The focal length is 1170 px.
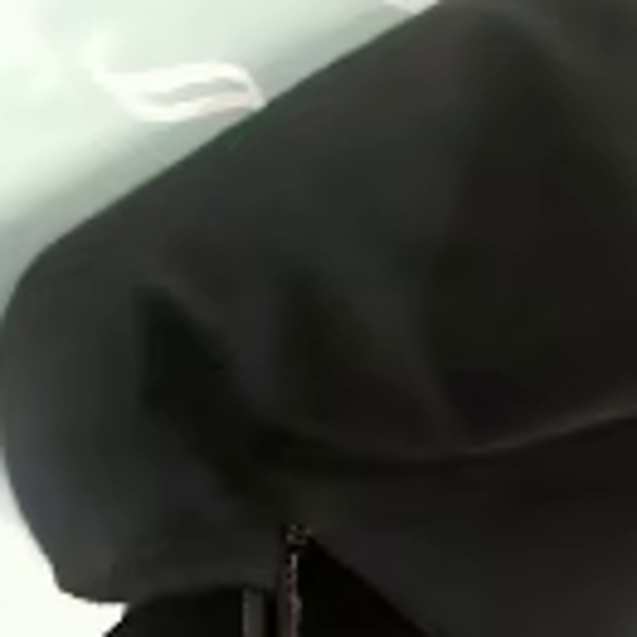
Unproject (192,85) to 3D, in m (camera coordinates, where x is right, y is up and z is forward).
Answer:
(-0.017, 0.031, 0.159)

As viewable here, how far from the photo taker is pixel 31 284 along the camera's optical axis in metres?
0.157

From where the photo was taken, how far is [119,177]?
15.8 cm

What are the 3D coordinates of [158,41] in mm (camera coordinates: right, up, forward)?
(-21, 36, 152)

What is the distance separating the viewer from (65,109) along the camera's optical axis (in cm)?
14.8

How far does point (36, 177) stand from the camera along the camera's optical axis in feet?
0.491

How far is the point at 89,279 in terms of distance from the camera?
16.0 centimetres

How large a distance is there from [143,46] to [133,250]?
0.091 feet

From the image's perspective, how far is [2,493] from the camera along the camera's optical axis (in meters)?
0.170

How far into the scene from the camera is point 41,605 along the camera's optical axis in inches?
7.40

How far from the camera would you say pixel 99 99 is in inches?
5.92

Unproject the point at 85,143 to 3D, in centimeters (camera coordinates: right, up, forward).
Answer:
(-3.0, 2.3, 15.2)

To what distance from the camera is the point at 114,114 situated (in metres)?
0.153
